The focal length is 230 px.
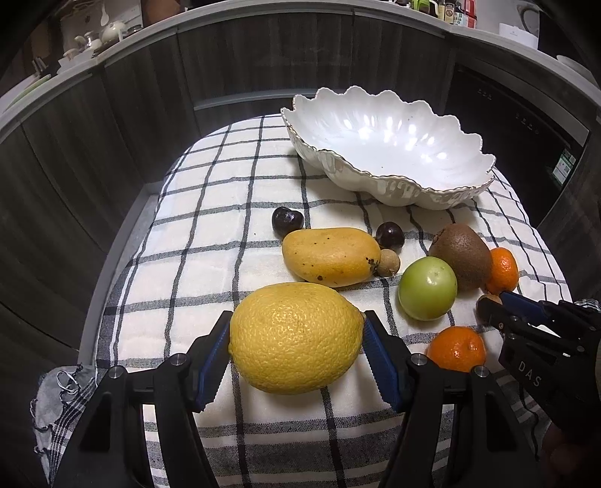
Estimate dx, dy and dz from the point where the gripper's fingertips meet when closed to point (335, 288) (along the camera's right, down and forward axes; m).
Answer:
(0.031, -0.008, 0.052)

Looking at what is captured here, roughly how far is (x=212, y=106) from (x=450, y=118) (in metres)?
0.795

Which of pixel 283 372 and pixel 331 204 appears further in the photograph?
pixel 331 204

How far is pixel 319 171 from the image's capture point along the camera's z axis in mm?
279

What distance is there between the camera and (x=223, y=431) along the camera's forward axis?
11.7 cm

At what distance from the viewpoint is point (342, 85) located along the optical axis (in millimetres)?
663

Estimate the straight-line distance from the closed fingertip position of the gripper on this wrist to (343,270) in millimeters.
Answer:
51

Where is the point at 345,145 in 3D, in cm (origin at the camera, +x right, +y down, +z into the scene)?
(6.9, -16.0, 30.7)

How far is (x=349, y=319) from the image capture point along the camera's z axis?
0.094 meters

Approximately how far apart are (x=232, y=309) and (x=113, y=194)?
38.08 inches

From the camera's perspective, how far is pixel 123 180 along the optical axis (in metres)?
0.784

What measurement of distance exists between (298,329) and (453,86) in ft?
3.268

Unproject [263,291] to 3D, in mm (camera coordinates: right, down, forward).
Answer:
(-16, 16, 102)

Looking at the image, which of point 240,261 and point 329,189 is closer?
point 240,261

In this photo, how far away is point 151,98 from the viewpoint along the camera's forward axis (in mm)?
610

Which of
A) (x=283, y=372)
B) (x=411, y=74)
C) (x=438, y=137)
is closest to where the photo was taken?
(x=283, y=372)

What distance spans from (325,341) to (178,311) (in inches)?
5.63

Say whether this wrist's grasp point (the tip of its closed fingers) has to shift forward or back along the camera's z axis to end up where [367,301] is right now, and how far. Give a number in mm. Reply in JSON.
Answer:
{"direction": "forward", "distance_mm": 45}

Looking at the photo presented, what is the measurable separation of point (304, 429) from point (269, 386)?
7.4cm

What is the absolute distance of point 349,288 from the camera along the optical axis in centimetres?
18.2

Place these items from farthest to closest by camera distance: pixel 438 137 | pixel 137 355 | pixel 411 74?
1. pixel 411 74
2. pixel 438 137
3. pixel 137 355

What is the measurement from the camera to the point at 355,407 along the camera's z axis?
0.420ft

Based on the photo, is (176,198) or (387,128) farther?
(387,128)

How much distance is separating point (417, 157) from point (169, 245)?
353 millimetres

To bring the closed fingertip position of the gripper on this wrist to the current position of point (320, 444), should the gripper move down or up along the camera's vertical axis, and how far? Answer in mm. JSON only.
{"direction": "down", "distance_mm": 89}

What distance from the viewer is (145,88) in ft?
1.850

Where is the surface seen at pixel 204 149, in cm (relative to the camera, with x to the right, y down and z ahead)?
(-15.2, -17.3, 32.9)
